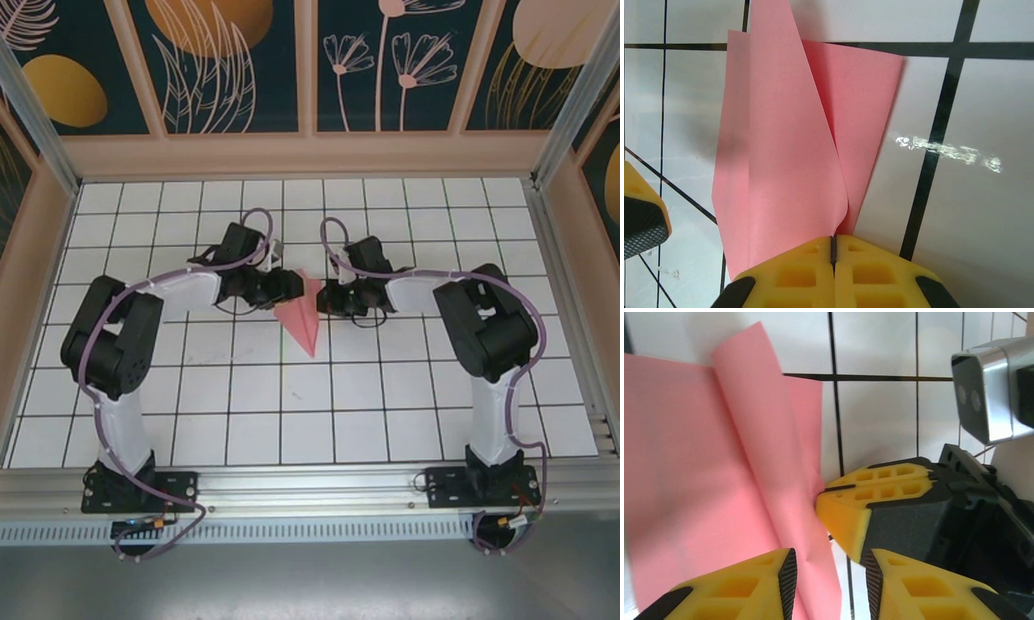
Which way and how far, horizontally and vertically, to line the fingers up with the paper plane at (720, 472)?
left 0.050 m, up 0.020 m
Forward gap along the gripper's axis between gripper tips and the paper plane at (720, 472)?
0.031 m
